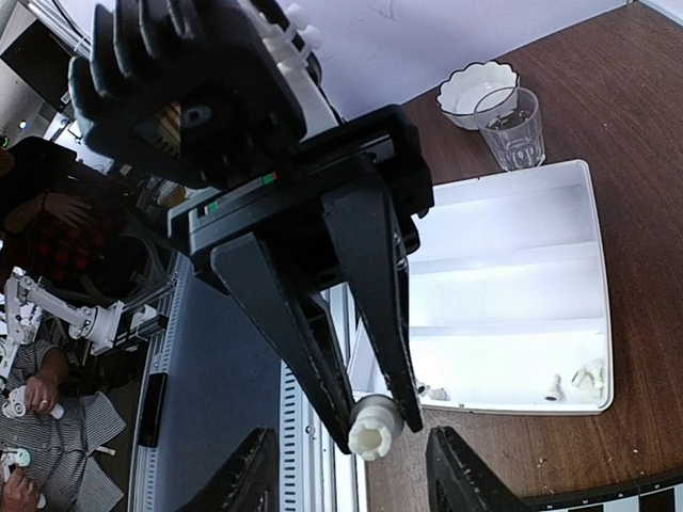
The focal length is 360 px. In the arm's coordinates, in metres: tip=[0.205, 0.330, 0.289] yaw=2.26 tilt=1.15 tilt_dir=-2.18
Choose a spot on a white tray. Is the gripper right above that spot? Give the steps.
White tray: at (510, 303)
Going straight down, the gripper lands at: (352, 447)
Offset right in the image ≈ 0.035 m
Offset up in the image ≈ 0.163 m
Image right, in the arm's axes = (cos(yaw), sin(yaw)) = (cos(2.26), sin(2.26)) = (-0.636, 0.772)
Image up, in the arm's axes = (-sin(yaw), cos(yaw)) = (-0.772, -0.636)
Move = offset right × image right + offset up × image up = 0.035 × (-0.636, 0.772) + 0.163 × (-0.772, -0.636) = (-0.148, -0.077) m
Target = tip + move = (0.205, 0.330) + (-0.148, -0.077) = (0.057, 0.253) m
Distance to move = √((-0.148)² + (-0.077)²) = 0.167 m
Lined up (within 0.02 m)? 0.167 ≥ 0.02, so no
